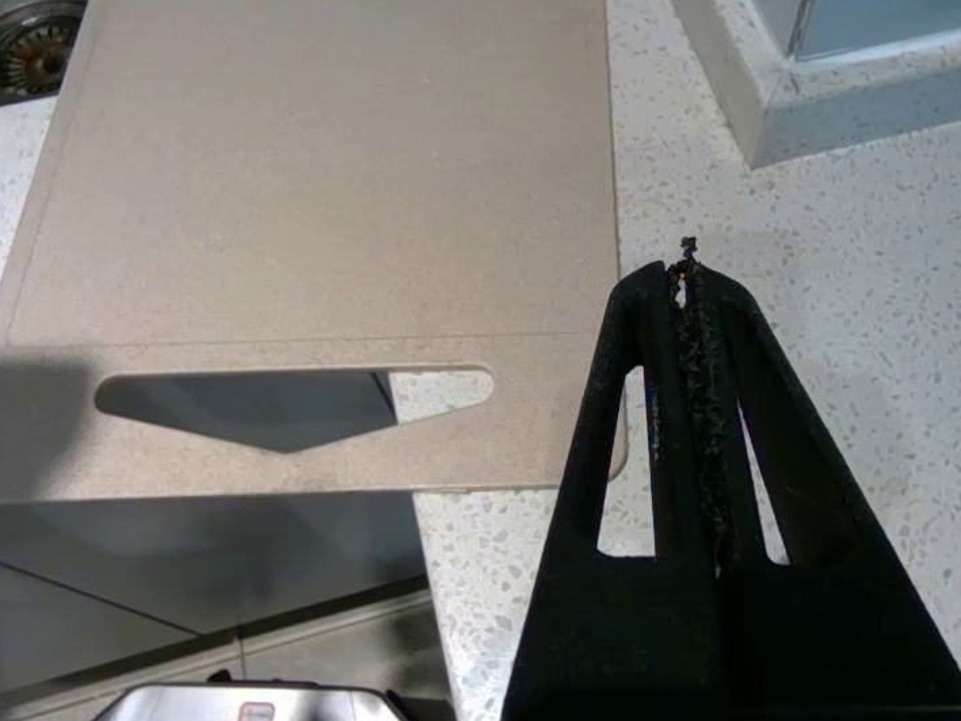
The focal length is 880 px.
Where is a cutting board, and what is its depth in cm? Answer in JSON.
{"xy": [324, 194], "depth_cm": 37.0}
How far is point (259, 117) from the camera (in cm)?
38.9
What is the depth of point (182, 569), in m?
0.744
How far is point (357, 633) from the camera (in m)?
1.001
